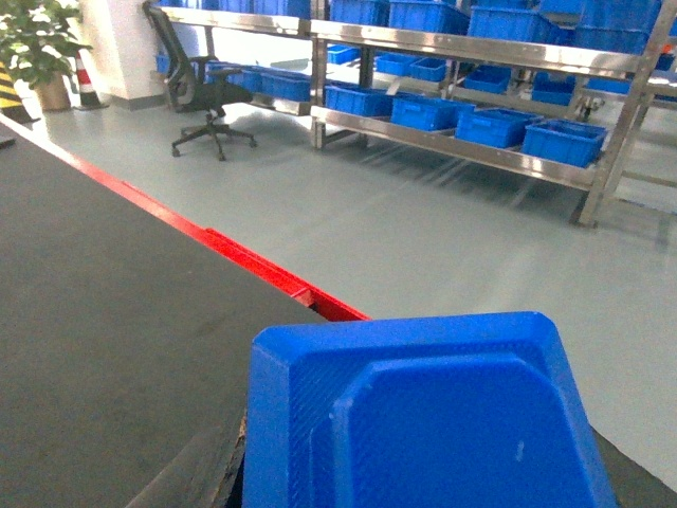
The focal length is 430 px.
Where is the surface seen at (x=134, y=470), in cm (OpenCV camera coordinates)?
(-17.1, 16.4, 33.8)

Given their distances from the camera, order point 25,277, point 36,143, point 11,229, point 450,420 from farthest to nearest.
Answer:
point 36,143
point 11,229
point 25,277
point 450,420

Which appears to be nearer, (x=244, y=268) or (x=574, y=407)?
(x=574, y=407)

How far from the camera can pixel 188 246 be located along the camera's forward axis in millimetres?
629

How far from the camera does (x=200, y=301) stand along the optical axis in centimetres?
51.9

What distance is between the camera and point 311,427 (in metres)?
0.063

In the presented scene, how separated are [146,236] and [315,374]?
658mm

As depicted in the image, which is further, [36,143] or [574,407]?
[36,143]

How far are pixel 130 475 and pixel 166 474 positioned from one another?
32.9 cm

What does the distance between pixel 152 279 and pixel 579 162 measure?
231.1 cm

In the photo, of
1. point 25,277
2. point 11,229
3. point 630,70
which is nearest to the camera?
point 25,277

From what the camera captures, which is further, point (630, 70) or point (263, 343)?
point (630, 70)

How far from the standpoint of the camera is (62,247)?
2.023 ft

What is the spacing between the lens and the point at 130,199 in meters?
0.757

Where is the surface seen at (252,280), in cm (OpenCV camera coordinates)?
(-12.6, 2.1, 55.8)

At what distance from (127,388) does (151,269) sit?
21.2cm

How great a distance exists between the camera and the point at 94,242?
62.9cm

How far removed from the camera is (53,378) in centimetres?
41.0

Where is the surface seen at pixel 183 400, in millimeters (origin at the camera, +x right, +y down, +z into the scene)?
(-154, 126, 396)

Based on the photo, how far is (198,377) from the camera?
1.379ft

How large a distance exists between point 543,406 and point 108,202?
82.4 cm

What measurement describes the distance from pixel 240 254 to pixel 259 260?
32 mm

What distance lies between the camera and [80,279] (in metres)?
0.549
